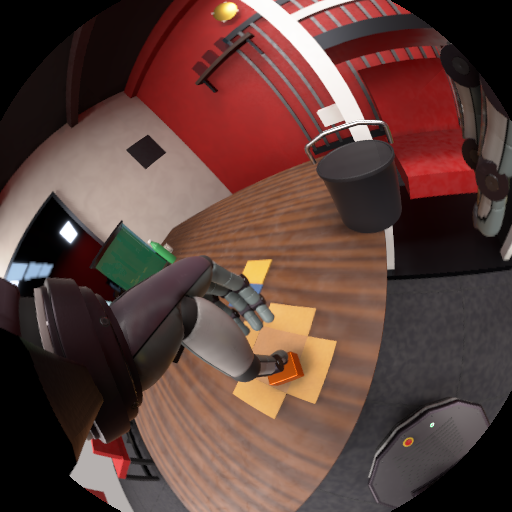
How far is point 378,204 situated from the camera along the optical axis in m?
0.281

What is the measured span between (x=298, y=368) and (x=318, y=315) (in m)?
0.114

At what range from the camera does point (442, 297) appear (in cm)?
60.8

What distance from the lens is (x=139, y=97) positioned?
2.005 meters

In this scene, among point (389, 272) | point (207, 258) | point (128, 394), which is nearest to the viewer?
point (128, 394)

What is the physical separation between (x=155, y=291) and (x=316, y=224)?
487mm

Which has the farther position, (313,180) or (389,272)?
(389,272)

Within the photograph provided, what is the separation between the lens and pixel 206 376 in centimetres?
37.9

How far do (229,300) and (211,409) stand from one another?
35.4cm

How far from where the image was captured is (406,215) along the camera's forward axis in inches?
40.60

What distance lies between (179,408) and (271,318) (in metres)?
0.486

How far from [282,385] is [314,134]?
9.455 ft

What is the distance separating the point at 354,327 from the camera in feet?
0.848

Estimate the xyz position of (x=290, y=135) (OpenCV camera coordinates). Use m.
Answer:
(0.542, -1.893, 2.246)

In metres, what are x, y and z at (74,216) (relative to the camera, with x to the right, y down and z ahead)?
(-2.691, -0.586, 1.520)

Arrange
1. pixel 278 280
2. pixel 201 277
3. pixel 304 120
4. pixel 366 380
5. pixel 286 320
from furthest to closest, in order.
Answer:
pixel 304 120, pixel 278 280, pixel 286 320, pixel 366 380, pixel 201 277

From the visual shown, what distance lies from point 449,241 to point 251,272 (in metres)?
1.384

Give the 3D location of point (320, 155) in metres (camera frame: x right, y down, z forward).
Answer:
(1.035, -1.613, 2.343)

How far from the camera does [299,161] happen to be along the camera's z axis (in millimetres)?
2597

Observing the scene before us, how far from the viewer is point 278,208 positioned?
0.683m

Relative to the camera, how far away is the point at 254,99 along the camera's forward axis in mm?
1877

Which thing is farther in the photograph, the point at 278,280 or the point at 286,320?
the point at 278,280

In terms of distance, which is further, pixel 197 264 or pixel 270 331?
pixel 270 331
